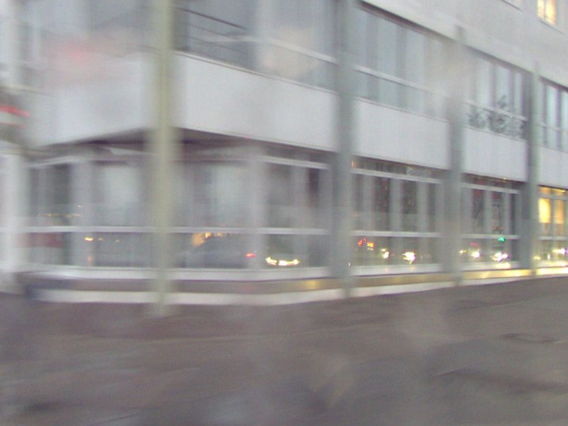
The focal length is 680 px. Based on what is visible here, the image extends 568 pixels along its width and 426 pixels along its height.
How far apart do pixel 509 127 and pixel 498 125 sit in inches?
14.1

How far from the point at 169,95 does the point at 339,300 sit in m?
5.86

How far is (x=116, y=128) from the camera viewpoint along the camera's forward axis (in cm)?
1268

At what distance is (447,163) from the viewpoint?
19.9 metres

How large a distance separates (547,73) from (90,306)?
61.5 feet

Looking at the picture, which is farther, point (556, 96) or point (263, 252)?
point (556, 96)

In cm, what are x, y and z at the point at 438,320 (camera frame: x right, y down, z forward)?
(260, 181, 1248)

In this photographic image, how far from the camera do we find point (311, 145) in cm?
1541

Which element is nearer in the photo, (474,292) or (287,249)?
(287,249)

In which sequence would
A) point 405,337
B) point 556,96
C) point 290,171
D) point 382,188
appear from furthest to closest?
point 556,96
point 382,188
point 290,171
point 405,337

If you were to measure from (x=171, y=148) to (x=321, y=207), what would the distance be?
3764 mm

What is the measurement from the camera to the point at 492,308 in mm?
14420

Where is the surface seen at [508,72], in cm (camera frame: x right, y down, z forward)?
(772, -477, 2630)

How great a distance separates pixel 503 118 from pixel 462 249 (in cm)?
821

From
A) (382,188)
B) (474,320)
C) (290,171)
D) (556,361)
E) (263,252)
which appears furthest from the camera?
(382,188)

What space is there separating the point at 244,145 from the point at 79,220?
3.78 metres

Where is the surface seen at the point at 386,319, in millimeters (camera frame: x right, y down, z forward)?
(1698, 1778, 12234)

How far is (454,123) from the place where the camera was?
20.2m

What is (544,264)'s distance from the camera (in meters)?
25.6

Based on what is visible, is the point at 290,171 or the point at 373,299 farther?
the point at 290,171

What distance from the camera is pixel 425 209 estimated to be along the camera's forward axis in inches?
763

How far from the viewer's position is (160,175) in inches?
465

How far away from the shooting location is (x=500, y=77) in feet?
74.0
